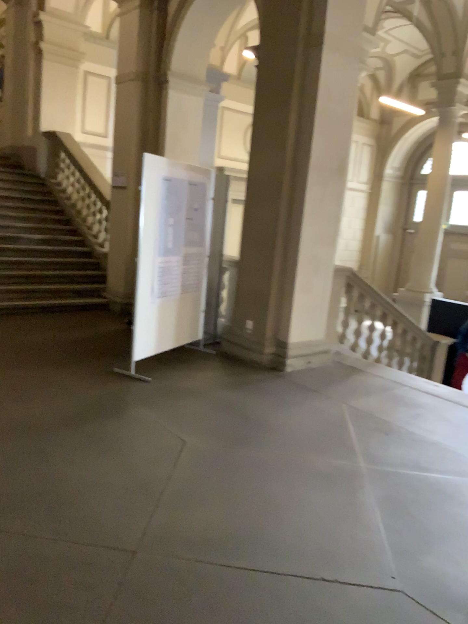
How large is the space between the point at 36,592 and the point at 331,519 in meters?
1.43

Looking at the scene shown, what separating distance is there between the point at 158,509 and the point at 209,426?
1131 mm

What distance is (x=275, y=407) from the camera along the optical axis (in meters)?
4.24

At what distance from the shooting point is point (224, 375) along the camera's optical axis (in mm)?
4992

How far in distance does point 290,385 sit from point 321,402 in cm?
47

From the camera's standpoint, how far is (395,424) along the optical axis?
408 centimetres

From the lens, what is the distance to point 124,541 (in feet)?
7.76

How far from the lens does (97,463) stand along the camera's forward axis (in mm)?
3039

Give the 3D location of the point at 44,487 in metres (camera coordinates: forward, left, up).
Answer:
(2.73, 1.00, -0.93)

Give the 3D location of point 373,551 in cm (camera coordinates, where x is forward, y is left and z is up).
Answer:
(247, -65, -114)

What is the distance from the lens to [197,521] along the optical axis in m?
2.56

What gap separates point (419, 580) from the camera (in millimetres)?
2295

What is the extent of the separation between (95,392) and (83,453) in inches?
42.7

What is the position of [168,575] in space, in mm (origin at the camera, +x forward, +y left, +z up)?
(2166, 277, -1098)

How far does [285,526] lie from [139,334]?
256 centimetres

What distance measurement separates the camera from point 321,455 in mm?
3416

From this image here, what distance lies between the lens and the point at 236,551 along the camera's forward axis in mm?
2369

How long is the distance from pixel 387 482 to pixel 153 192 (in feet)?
9.72
